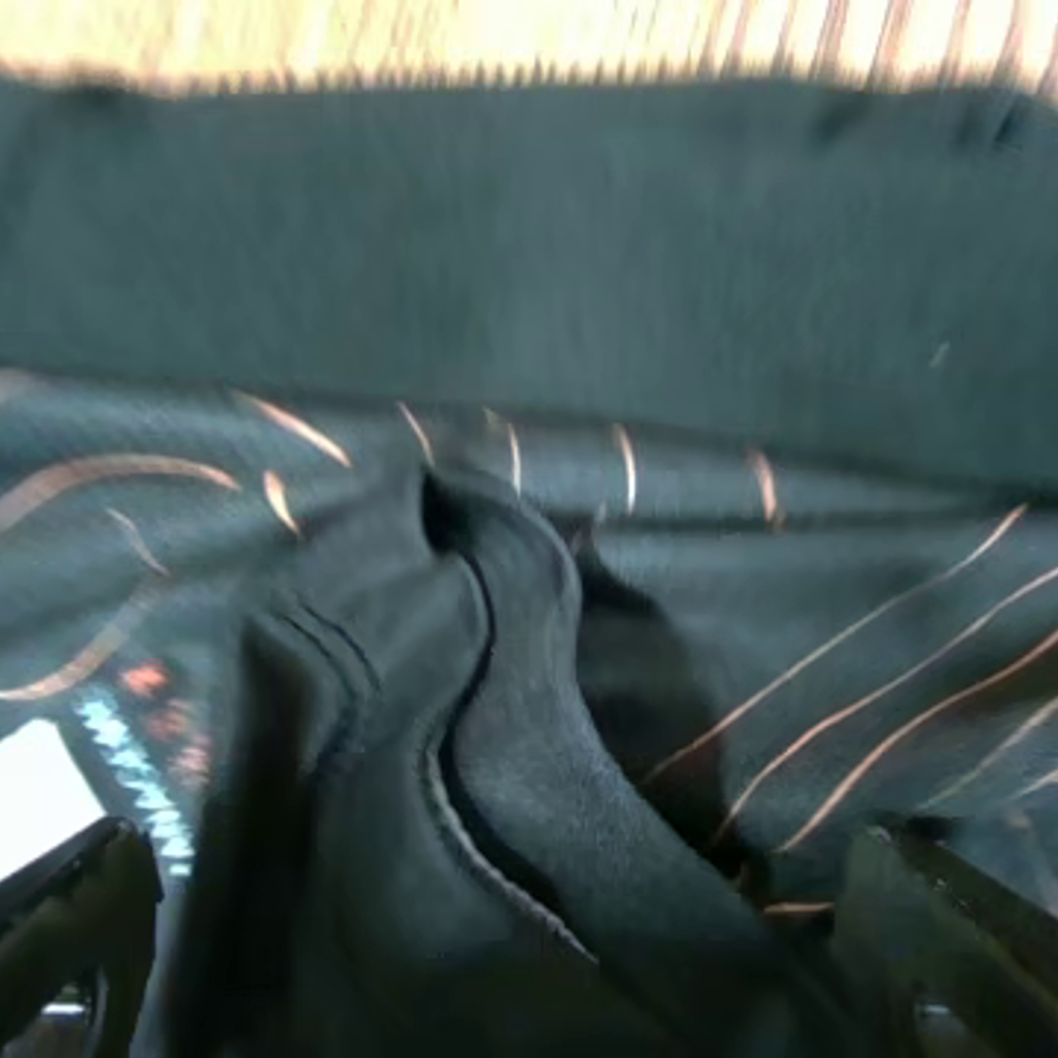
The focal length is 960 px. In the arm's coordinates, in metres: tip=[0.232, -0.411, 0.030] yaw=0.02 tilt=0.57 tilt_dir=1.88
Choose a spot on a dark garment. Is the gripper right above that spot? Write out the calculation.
Dark garment: pixel (536, 659)
Spot straight below the gripper: (503, 864)
Error right in the picture ≈ 0.003 m
Error up in the picture ≈ 0.021 m
Picture right, in the arm's axes = (cos(yaw), sin(yaw)) = (cos(0.02), sin(0.02)) = (1.000, 0.020)
Picture up, in the arm's axes = (-sin(yaw), cos(yaw)) = (-0.020, 1.000)
Move = error right × picture right + error up × picture up = 0.003 × (1.000, 0.020) + 0.021 × (-0.020, 1.000) = (0.003, 0.021) m
Target = tip + move = (0.232, -0.411) + (0.003, 0.021) = (0.235, -0.390) m
Length of the move = √(0.003² + 0.021²) = 0.021 m
Lined up (within 0.02 m)? 0.021 ≥ 0.02, so no
